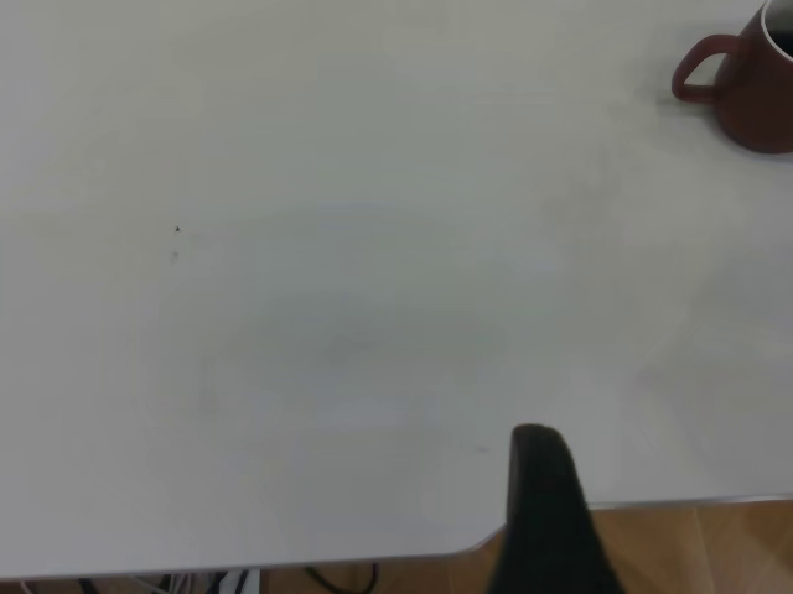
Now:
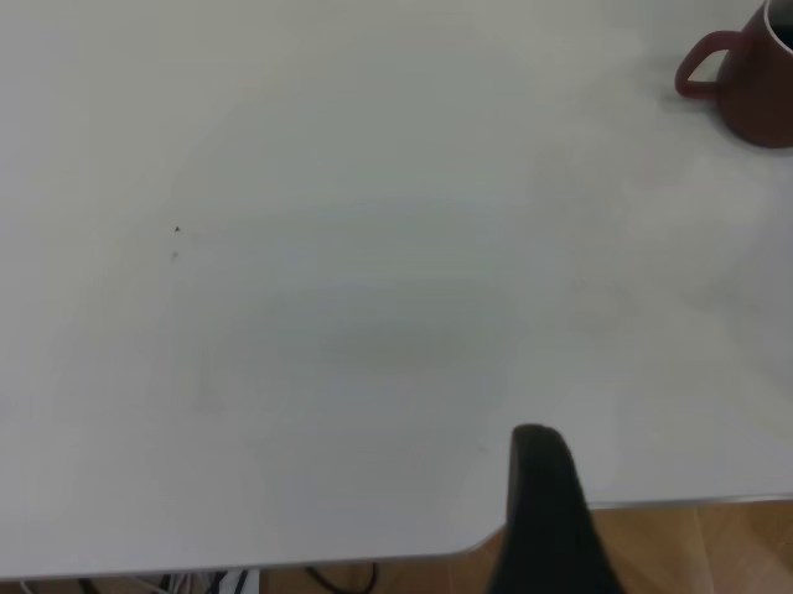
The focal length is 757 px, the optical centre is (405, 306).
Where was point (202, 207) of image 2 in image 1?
[202, 210]
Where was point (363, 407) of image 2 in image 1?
[362, 409]
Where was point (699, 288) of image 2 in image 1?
[696, 291]
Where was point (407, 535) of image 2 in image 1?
[405, 536]
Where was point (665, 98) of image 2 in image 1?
[661, 101]
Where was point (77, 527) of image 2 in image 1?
[77, 528]
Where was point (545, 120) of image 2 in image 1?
[543, 123]
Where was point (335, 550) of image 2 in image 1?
[333, 551]
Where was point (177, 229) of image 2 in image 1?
[177, 229]
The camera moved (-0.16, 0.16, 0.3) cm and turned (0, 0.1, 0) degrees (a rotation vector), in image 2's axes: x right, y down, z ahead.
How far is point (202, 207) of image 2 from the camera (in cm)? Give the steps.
In image 1: (202, 210)
Lens distortion: small
With the camera's turn undone = (202, 210) rotated by (0, -0.1, 0) degrees = (201, 210)
Parallax in y = 210 - 207 = 3 px, too small to triangulate
Depth ≈ 54.9 cm
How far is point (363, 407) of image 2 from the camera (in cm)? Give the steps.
In image 1: (362, 409)
Lens distortion: small
With the camera's turn undone = (362, 409) rotated by (0, -0.1, 0) degrees = (361, 409)
Parallax in x = 361 - 363 = -2 px, too small to triangulate
Depth ≈ 48.2 cm
